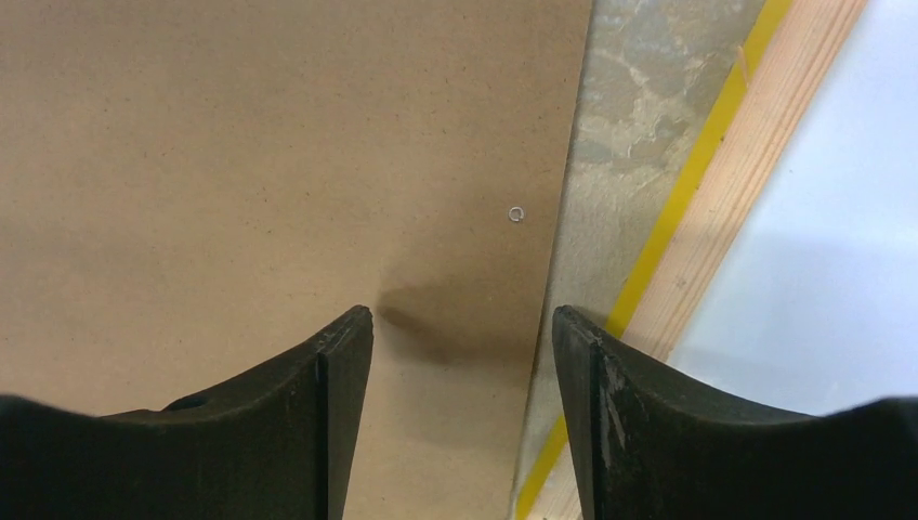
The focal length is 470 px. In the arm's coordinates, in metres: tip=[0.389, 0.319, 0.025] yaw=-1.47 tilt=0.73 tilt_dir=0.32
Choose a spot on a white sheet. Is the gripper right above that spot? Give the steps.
White sheet: at (823, 250)
Going straight down, the gripper lands at: (465, 311)
Error right in the image ≈ 0.105 m
Error up in the image ≈ 0.023 m
Image right, in the arm's axes = (cos(yaw), sin(yaw)) = (cos(-1.47), sin(-1.47)) = (0.101, -0.995)
Image up, in the arm's axes = (-sin(yaw), cos(yaw)) = (0.995, 0.101)
Move = error right · image right + error up · image up = 0.105 · (0.101, -0.995) + 0.023 · (0.995, 0.101) = (0.033, -0.102) m
Goal = tip + move = (0.389, 0.319) + (0.033, -0.102) = (0.422, 0.217) m
Distance to move = √(0.033² + (-0.102)²) = 0.107 m
Lined up (within 0.02 m)? 0.107 ≥ 0.02, so no
